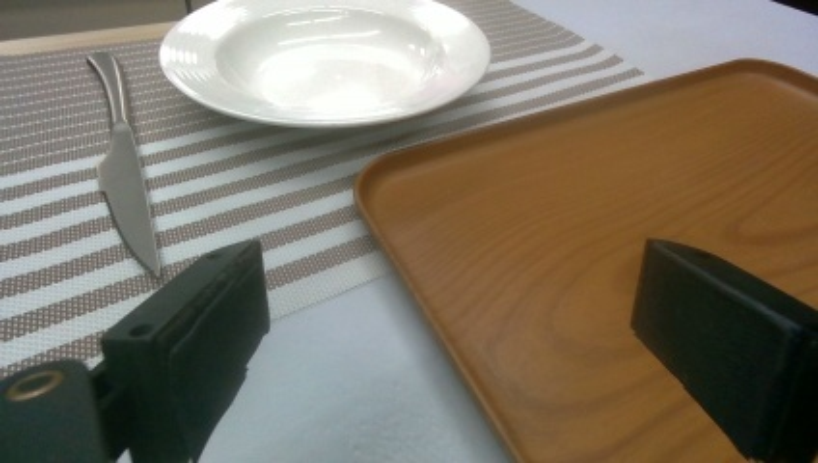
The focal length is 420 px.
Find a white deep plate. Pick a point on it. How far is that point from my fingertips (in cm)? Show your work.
Where the fingertips would meet: at (444, 259), depth ≈ 11.4 cm
White deep plate: at (299, 62), depth ≈ 30.9 cm
Ahead = object depth − fingertip depth = 30.9 − 11.4 = 19.5 cm
Right of the fingertips ≈ -9.1 cm
Down from the fingertips ≈ -13.3 cm
Total distance = √(ahead² + right² + down²) = √(19.5² + (-9.1)² + (-13.3)²) = 25.3 cm
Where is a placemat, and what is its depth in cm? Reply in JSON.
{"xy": [247, 180], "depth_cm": 22.9}
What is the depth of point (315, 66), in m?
0.31
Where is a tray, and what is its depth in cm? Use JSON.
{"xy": [516, 209], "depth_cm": 22.2}
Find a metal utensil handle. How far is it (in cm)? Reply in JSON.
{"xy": [103, 62], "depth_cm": 29.9}
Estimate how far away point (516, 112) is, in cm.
29.1
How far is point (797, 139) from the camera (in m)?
0.29
